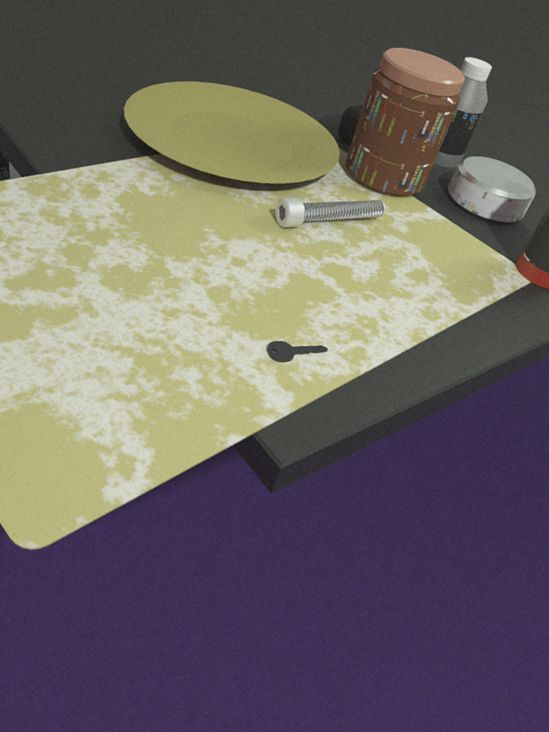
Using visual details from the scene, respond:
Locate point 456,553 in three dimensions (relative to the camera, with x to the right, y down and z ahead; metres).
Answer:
(0.413, 0.426, 1.474)

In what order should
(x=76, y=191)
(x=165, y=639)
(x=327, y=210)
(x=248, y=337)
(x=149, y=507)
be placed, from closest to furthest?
(x=248, y=337) < (x=76, y=191) < (x=327, y=210) < (x=165, y=639) < (x=149, y=507)

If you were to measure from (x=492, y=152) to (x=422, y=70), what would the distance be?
0.868 ft

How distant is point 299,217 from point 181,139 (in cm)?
16.9

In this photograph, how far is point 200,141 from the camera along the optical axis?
0.64 metres

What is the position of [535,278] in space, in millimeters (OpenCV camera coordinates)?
(237, -80, 591)

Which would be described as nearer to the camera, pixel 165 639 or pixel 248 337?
pixel 248 337

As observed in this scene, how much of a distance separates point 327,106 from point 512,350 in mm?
445

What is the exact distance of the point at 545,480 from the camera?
5.603 feet

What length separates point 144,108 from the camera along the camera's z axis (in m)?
0.65

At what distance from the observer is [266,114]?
71.7cm

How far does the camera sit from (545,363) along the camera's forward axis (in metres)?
2.10

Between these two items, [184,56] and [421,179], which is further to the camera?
[184,56]

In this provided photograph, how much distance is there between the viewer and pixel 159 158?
608 millimetres

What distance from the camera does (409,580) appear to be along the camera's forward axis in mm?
1396

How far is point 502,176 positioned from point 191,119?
32.8 cm

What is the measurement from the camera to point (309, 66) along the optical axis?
2.948 feet
